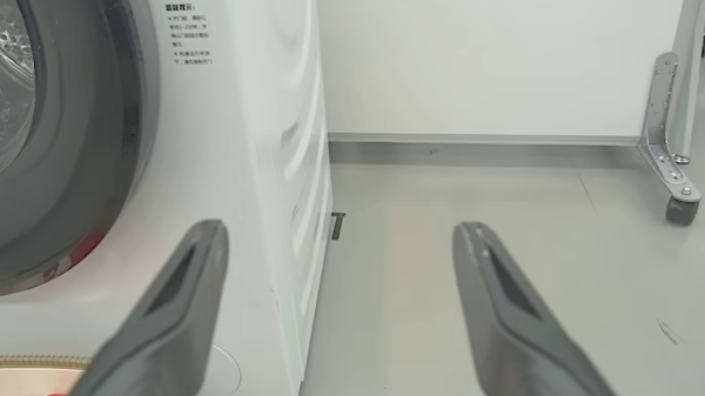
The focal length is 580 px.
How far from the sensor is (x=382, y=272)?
34.07 inches

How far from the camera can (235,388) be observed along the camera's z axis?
60.9cm

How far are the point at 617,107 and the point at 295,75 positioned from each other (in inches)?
26.10

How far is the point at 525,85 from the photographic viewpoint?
100.5cm

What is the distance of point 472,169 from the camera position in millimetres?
1112

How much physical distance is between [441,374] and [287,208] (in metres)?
0.290

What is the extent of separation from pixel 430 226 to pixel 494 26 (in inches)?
13.39

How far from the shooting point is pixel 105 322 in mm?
562

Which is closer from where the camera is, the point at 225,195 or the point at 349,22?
the point at 225,195

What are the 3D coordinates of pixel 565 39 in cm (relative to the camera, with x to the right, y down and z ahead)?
(34.3, -25.6, 95.4)

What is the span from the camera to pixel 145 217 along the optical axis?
1.605 feet

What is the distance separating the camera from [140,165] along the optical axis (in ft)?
1.398

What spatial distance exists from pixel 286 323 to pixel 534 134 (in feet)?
2.184

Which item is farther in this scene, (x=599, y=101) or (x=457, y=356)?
(x=599, y=101)

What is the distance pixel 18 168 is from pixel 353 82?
66.6cm

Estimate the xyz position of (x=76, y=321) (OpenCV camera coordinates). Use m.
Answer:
(-0.274, 0.123, 0.563)

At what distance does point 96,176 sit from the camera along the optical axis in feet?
1.368

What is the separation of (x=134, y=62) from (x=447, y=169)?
80.8 centimetres

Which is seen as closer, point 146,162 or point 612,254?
point 146,162

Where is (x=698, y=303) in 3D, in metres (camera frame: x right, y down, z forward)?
(0.456, 0.140, 0.793)

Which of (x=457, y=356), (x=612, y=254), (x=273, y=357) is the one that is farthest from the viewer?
(x=612, y=254)

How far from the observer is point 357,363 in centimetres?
71.6

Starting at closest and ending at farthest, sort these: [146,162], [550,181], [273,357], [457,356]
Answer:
1. [146,162]
2. [273,357]
3. [457,356]
4. [550,181]
